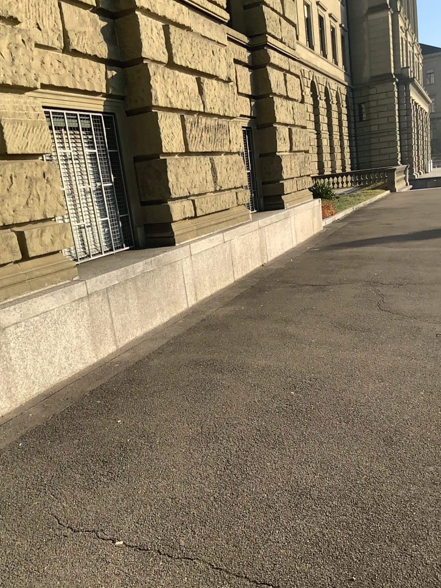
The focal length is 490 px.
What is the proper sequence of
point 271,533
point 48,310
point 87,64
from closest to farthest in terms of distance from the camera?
1. point 271,533
2. point 48,310
3. point 87,64

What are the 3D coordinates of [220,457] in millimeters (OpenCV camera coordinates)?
(5, 910, 2629)

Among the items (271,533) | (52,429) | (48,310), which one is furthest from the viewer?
(48,310)

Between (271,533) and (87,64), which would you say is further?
(87,64)

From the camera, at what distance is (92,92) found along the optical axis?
197 inches

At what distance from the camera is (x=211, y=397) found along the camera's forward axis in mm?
3350

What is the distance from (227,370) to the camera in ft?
12.5

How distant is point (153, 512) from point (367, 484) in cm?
100

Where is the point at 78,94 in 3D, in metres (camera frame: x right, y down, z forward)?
(-1.34, -1.83, 4.64)

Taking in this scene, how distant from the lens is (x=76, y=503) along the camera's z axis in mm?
2363

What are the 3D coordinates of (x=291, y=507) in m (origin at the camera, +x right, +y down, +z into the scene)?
(0.32, 0.99, 2.20)

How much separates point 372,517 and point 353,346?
2.00 meters

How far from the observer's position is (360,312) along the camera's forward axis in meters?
4.82

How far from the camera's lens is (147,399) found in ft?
11.1

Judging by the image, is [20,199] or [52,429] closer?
[52,429]

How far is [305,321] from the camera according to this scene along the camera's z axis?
4.75 metres

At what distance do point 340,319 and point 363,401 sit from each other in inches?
66.7

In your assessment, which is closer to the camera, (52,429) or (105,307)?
(52,429)

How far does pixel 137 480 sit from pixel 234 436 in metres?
0.61

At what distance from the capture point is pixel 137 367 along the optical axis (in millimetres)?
3971

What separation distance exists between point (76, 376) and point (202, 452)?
1569mm

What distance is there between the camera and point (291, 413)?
3.02 metres

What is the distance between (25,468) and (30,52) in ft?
9.97
